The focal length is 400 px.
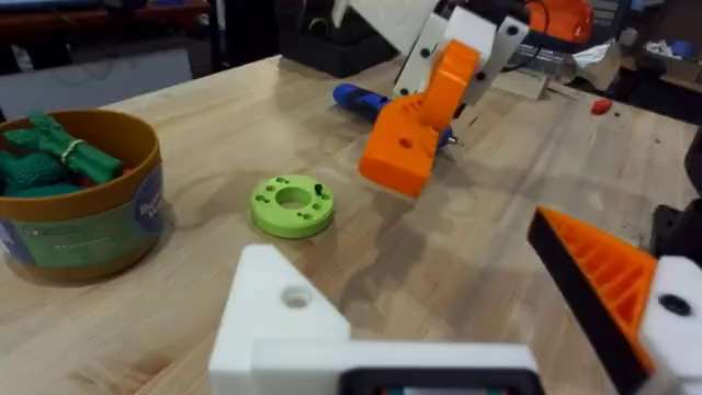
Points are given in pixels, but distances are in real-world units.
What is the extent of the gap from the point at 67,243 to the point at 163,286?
0.080 meters

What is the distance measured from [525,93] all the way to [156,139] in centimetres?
70.9

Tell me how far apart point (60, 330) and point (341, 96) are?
0.479 m

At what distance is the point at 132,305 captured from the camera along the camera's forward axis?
325 mm

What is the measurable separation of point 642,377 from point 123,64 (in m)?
1.688

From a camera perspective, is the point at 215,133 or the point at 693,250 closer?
the point at 693,250

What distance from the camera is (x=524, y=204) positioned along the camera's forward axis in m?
0.501

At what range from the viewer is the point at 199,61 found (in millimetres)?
2810

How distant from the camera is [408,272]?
15.27 inches

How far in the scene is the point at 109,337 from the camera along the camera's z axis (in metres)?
0.301

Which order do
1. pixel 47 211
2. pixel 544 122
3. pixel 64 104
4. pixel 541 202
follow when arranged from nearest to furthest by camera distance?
pixel 47 211
pixel 541 202
pixel 544 122
pixel 64 104

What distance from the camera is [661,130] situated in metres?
0.741

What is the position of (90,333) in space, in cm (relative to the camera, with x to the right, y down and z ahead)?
(-19.5, 9.9, 30.2)

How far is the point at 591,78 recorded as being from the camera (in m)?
1.417

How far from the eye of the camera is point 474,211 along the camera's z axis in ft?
1.572

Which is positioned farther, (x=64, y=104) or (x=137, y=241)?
(x=64, y=104)

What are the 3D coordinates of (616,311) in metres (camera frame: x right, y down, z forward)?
(0.079, 0.032, 0.117)
